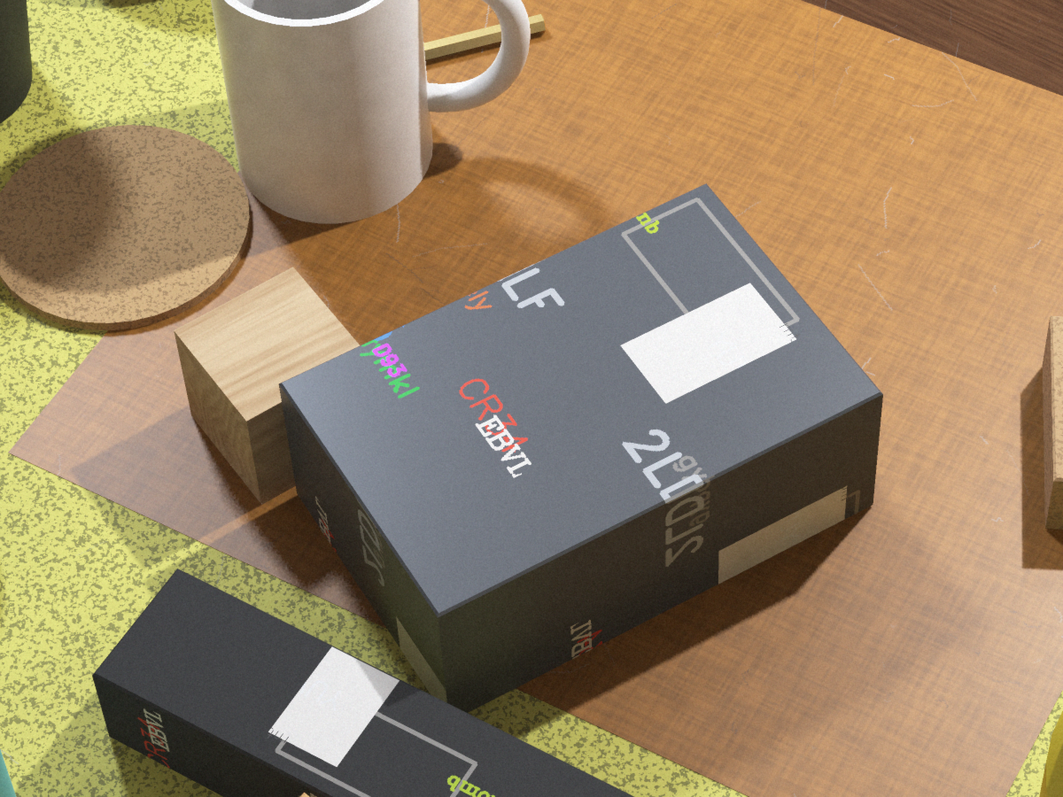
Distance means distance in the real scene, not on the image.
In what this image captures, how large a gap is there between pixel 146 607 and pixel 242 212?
0.190 m

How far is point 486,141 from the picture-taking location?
3.532 feet

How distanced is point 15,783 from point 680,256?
10.43 inches

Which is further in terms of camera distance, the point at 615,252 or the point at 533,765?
the point at 615,252

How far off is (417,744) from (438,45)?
31.4 cm

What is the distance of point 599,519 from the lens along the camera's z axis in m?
0.901

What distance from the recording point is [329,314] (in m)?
0.972

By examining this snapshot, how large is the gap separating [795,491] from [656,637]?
63 millimetres

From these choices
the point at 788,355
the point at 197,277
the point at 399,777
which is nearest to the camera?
the point at 399,777

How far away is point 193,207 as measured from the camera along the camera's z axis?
1057mm

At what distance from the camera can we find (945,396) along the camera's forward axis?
1000 millimetres

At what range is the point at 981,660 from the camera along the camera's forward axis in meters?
0.937

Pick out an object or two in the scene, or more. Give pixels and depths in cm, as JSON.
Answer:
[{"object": "coaster", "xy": [121, 227], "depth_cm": 105.3}]

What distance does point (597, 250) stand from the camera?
0.965 m

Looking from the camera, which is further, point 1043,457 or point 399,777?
point 1043,457

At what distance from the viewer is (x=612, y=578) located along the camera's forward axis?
92.0cm

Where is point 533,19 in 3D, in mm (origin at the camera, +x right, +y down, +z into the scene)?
(1, -138, 1104)

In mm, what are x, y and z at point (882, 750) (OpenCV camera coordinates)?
(107, 107, 918)
